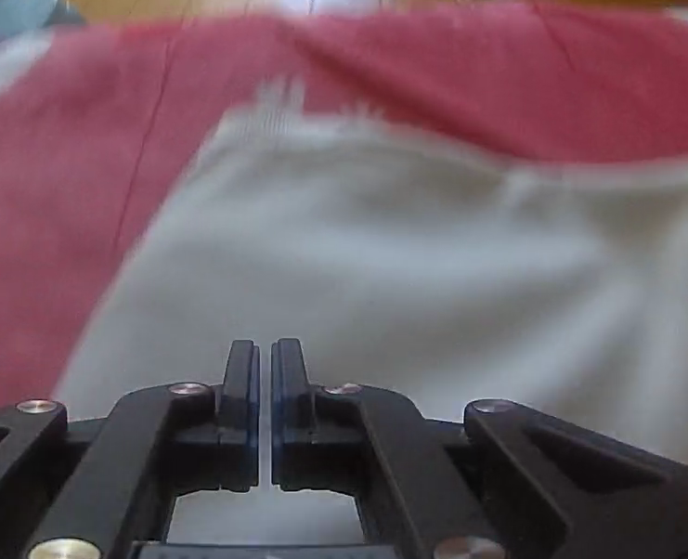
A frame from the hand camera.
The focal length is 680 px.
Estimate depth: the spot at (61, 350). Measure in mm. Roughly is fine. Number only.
283
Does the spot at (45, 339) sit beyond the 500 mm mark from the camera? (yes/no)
No
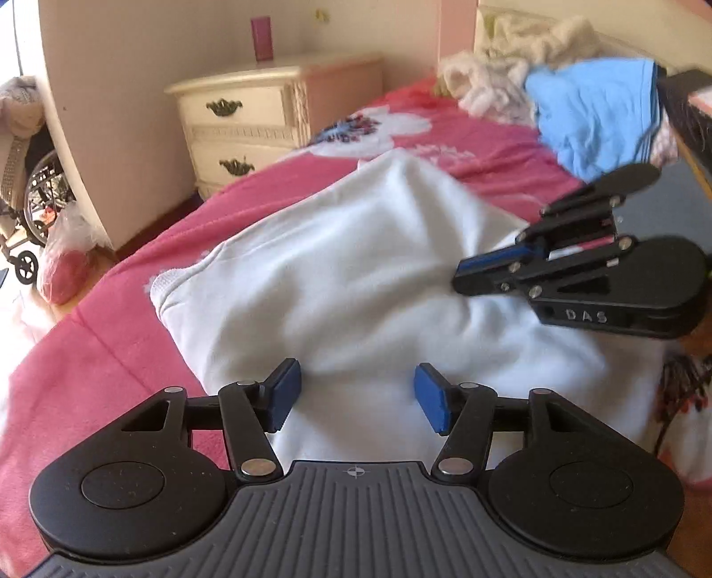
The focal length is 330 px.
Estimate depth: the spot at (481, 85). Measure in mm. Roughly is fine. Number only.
459
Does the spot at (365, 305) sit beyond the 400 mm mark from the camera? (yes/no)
No
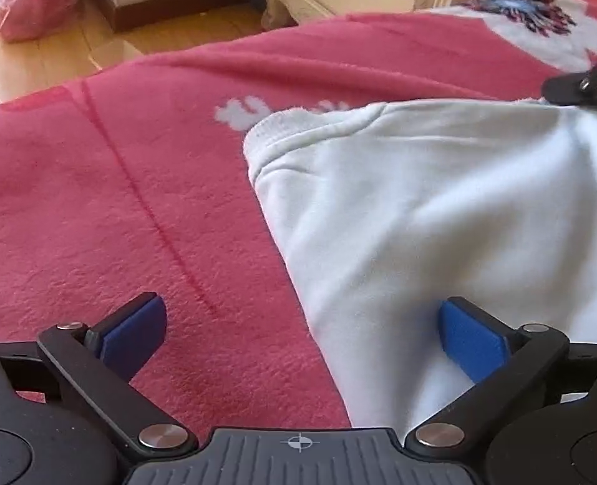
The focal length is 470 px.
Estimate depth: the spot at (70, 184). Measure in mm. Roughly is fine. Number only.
194
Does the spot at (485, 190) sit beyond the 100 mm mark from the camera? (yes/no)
Yes
